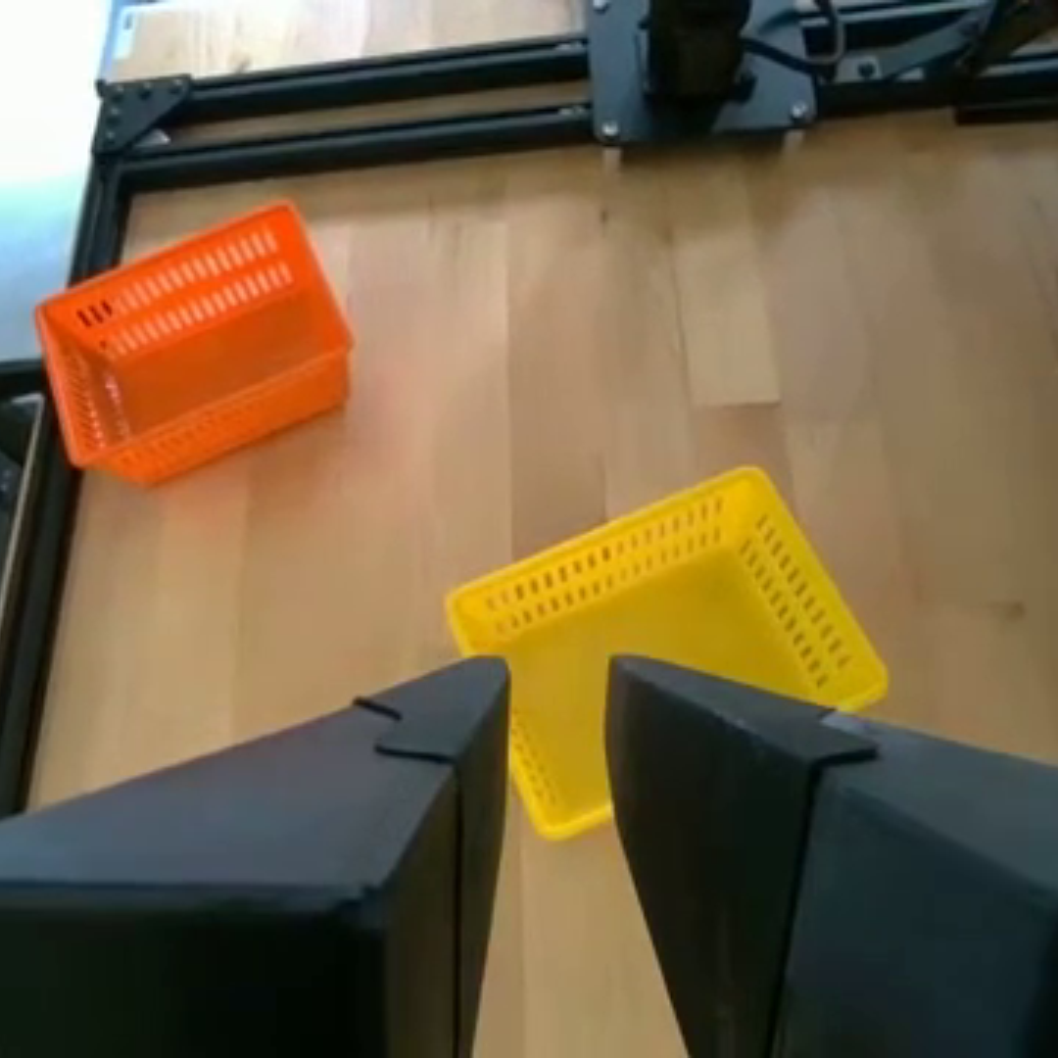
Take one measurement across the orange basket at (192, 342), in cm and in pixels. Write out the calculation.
True size ≈ 11.6 cm
Opposite edges: (152, 257), (231, 447)
Size in the image = √((231 - 152)² + (447 - 257)²) = 206 px
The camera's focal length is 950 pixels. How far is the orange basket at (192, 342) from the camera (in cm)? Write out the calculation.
Depth = focal length × true size / size in the image = 950 × 11.6 / 206 = 53.5 cm
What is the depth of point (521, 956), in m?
0.405
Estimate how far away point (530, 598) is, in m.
0.437
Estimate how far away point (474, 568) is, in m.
0.483
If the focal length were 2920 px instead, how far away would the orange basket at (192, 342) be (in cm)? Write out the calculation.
Depth = focal length × true size / size in the image = 2920 × 11.6 / 206 = 164.4 cm
